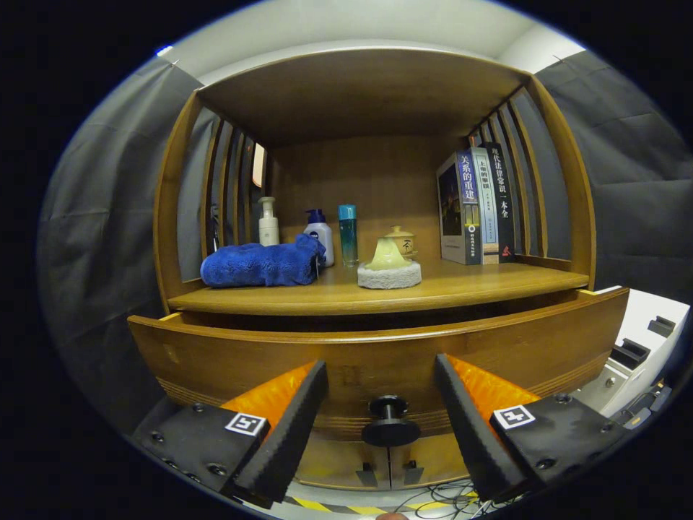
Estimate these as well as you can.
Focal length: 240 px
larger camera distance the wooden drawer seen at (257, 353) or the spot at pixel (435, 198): The spot at pixel (435, 198).
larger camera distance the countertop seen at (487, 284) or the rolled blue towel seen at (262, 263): The rolled blue towel.
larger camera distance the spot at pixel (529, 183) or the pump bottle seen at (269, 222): The pump bottle seen at (269, 222).
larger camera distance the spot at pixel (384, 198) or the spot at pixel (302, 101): The spot at pixel (384, 198).
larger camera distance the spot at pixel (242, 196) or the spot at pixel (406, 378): The spot at pixel (242, 196).
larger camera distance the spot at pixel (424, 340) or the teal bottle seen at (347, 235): The teal bottle seen at (347, 235).
